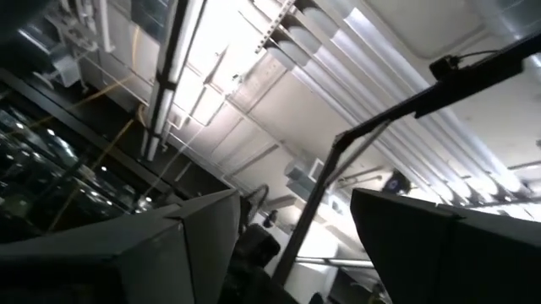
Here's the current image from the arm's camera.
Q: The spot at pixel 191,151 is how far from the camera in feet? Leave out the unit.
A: 15.9
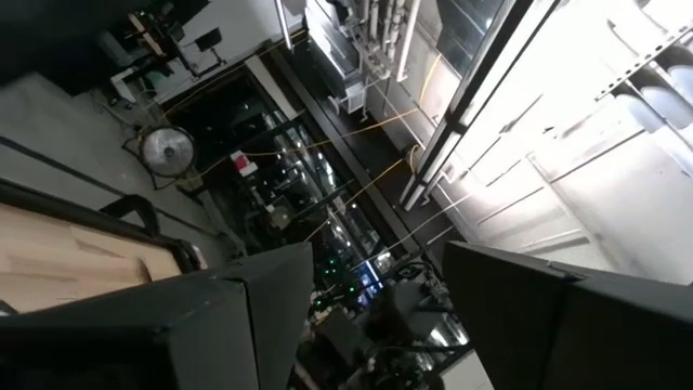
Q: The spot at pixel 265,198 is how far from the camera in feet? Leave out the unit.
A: 16.1
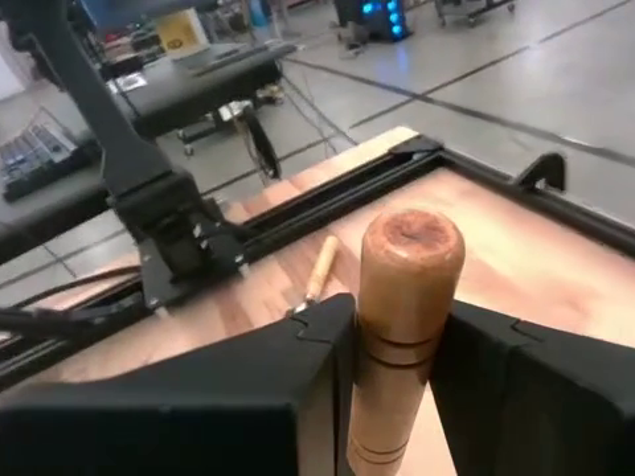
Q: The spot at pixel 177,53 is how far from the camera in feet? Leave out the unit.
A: 3.7
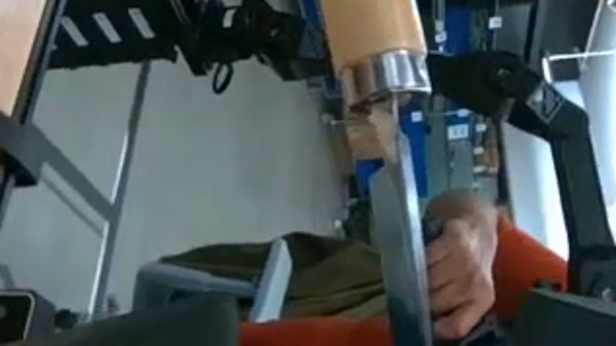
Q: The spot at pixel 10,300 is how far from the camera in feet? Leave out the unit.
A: 1.2
